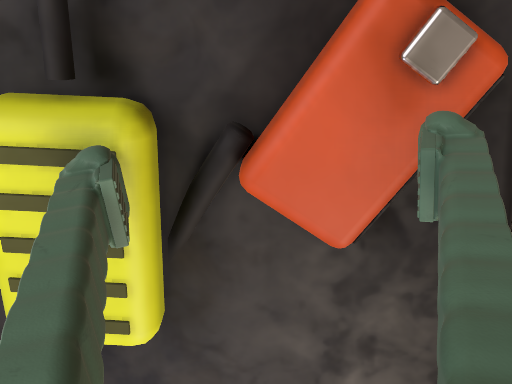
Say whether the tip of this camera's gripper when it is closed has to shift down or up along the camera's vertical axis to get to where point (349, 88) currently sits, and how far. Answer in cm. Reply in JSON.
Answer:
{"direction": "up", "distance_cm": 4.0}

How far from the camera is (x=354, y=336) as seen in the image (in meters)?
0.342

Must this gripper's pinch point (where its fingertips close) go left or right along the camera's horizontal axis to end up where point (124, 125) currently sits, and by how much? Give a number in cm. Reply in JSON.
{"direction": "left", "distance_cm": 7.4}

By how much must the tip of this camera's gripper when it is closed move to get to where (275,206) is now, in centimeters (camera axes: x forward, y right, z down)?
(3.5, 0.5, 2.0)

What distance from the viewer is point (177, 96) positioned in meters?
0.280

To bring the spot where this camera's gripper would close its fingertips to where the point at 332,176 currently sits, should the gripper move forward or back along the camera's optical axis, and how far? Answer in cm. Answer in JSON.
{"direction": "forward", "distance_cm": 2.5}

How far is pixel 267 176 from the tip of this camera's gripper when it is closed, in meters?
0.026

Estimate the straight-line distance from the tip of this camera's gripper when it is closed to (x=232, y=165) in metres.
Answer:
0.054

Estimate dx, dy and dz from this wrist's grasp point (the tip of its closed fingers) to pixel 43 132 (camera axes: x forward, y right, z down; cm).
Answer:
(1.2, -11.6, -1.9)

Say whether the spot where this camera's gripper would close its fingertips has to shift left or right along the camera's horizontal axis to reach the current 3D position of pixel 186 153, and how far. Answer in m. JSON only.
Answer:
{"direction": "left", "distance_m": 0.049}

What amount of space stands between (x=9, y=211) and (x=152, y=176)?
81 mm

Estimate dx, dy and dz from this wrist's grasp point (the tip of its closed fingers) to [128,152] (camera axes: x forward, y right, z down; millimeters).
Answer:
(16, -73, -9)

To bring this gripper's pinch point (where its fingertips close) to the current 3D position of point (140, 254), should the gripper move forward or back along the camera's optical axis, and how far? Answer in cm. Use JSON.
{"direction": "forward", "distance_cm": 4.2}

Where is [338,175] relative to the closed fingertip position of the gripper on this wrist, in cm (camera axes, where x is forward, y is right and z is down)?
(2.5, 3.9, 0.3)

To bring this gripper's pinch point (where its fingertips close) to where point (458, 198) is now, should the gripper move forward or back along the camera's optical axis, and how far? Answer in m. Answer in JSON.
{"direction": "back", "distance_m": 0.088}

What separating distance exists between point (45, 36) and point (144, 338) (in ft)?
0.607

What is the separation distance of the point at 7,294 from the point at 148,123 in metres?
0.138

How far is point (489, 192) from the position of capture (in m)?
0.149

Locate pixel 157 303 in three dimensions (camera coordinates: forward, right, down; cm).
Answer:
(29.9, -6.2, 7.0)

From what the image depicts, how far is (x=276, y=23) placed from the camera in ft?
0.859
